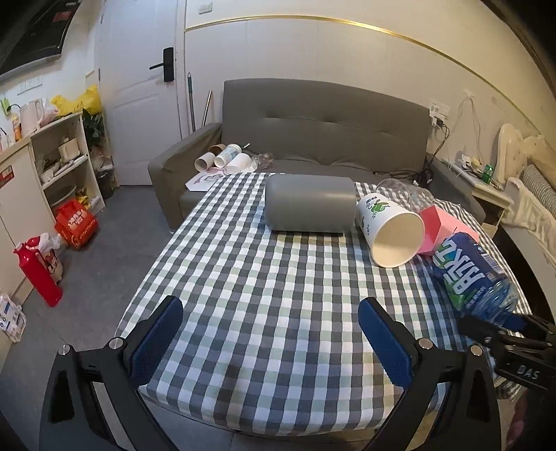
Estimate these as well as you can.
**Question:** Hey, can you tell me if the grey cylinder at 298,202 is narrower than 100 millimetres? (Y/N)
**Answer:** Y

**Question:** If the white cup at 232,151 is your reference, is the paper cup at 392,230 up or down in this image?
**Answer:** down

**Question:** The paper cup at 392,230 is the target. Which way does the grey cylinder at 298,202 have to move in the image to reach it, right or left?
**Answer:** right

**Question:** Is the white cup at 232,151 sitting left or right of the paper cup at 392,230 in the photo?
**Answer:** left

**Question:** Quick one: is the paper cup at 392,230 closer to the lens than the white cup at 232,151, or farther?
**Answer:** closer

